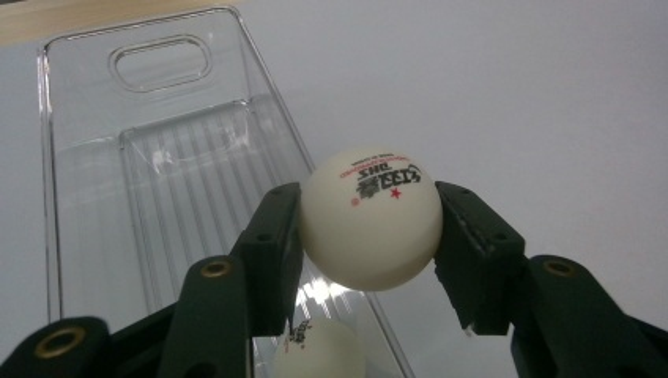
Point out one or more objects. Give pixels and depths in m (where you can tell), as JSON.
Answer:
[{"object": "white ping-pong ball", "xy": [371, 218], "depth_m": 0.066}, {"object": "clear plastic bin", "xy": [101, 189]}]

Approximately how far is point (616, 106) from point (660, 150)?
0.05 meters

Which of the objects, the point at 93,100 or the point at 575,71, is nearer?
the point at 93,100

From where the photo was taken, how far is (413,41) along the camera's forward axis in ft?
0.97

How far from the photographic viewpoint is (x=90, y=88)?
19.8 cm

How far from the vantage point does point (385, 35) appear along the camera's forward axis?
0.30 meters

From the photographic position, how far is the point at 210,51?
0.21 metres

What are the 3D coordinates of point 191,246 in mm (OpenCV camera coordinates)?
(-81, 33, 194)

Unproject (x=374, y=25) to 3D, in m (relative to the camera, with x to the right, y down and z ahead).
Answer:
(0.037, -0.144, 0.301)

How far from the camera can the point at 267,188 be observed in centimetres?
21.6

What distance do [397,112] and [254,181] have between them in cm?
11.7

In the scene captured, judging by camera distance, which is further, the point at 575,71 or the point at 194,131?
the point at 575,71

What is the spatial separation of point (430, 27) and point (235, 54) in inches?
7.30

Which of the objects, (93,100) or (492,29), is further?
(492,29)

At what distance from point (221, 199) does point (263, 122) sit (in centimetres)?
6.5

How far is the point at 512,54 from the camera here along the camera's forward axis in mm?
296

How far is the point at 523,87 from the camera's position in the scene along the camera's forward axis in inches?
10.87

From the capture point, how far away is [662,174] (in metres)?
0.24
